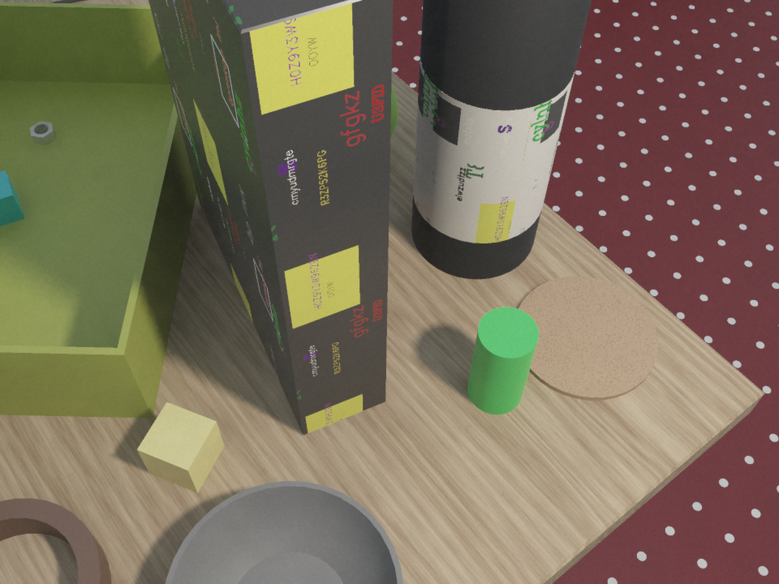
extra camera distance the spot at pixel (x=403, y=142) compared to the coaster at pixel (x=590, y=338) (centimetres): 10.5
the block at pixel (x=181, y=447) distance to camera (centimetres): 48.7
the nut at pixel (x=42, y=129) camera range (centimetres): 66.5
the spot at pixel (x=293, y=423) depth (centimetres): 53.2
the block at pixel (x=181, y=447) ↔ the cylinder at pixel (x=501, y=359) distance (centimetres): 18.5
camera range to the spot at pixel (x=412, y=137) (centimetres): 67.4
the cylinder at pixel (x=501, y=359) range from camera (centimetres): 48.5
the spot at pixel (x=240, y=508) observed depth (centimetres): 47.0
